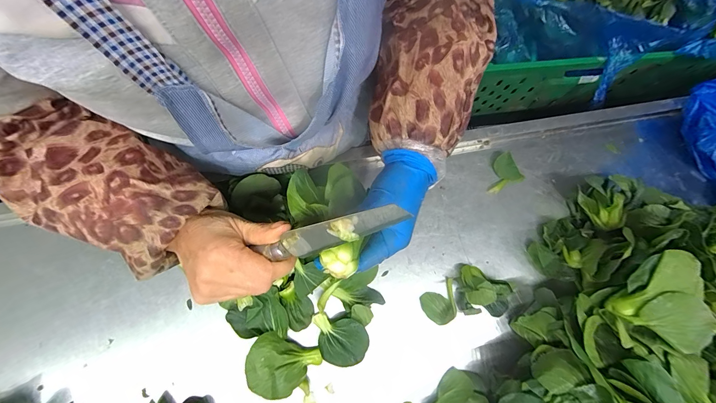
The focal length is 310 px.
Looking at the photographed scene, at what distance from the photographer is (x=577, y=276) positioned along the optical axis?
429mm

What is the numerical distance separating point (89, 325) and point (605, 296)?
0.654 meters

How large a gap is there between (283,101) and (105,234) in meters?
0.187

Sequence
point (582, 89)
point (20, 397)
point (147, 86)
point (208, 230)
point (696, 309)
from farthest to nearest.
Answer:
point (582, 89) → point (20, 397) → point (696, 309) → point (208, 230) → point (147, 86)

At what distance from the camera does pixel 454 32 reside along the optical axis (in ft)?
0.898

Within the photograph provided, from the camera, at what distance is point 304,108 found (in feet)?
0.883

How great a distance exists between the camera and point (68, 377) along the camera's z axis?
387mm

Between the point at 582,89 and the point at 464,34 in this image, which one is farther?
the point at 582,89

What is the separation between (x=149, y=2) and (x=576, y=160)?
559 millimetres

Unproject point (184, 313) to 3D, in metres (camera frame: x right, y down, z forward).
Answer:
(-0.234, 0.151, 0.414)

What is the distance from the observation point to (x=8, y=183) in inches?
10.71

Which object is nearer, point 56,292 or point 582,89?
point 56,292

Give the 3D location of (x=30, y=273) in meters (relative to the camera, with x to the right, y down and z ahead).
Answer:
(-0.441, 0.098, 0.414)

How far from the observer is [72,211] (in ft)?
0.846

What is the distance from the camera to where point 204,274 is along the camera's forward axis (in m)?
0.246

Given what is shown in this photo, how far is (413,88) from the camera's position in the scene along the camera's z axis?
27.3 cm

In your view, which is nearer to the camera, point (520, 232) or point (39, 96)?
point (39, 96)

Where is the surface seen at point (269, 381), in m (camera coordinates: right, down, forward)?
(-0.107, 0.217, 0.372)

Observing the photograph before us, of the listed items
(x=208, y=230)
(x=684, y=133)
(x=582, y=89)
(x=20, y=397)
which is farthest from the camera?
(x=582, y=89)

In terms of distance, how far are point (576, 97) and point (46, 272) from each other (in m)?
1.011

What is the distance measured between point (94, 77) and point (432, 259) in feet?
1.325

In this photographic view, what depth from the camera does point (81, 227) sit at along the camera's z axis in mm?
259

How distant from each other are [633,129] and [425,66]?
458 mm
